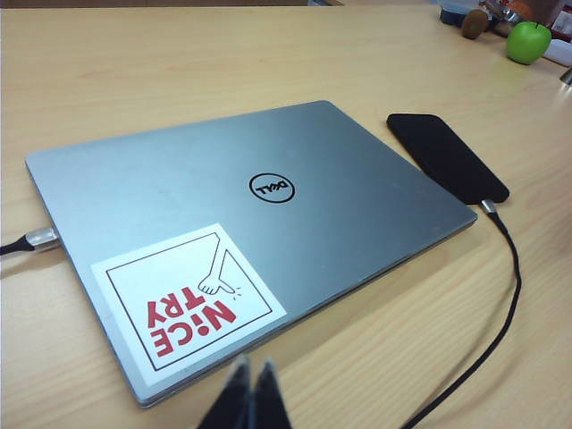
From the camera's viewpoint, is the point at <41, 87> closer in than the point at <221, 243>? no
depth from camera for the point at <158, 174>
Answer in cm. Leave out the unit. 33.3
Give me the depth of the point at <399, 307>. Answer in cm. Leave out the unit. 30.8
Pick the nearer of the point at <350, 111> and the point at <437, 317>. point at <437, 317>
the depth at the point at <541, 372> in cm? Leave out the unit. 29.0
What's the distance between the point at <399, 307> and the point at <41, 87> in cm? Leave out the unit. 42.2
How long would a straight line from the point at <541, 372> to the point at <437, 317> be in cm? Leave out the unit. 7.8
